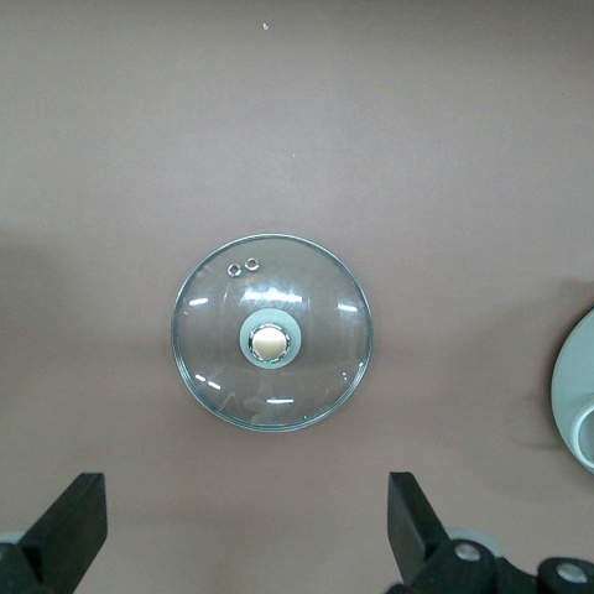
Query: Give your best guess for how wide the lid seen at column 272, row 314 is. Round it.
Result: approx. 0.23m
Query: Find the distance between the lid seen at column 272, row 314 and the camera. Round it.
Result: approx. 0.55m
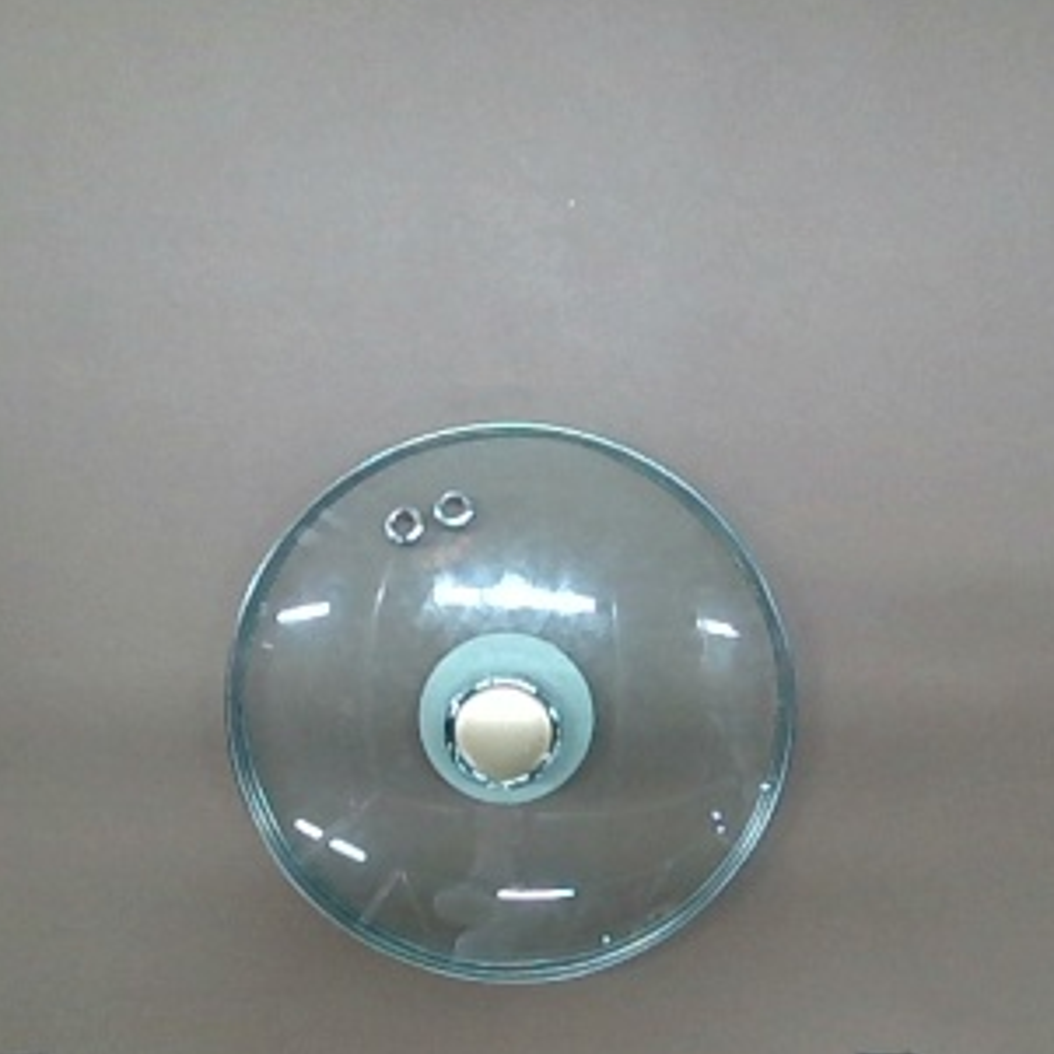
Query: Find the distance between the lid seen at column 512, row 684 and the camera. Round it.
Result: approx. 0.54m
